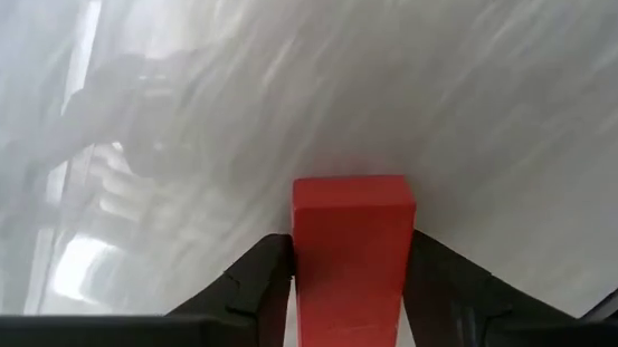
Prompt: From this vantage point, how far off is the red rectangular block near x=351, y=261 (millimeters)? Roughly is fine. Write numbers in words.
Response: Ninety-one millimetres

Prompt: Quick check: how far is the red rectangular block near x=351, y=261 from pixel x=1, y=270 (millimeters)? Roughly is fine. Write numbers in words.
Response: One hundred two millimetres

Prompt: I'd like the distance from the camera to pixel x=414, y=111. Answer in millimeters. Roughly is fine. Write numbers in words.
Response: Eighty-five millimetres

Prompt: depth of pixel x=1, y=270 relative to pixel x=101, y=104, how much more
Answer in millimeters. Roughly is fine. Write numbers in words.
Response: Twenty-one millimetres

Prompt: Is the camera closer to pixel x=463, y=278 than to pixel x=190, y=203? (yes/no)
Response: Yes

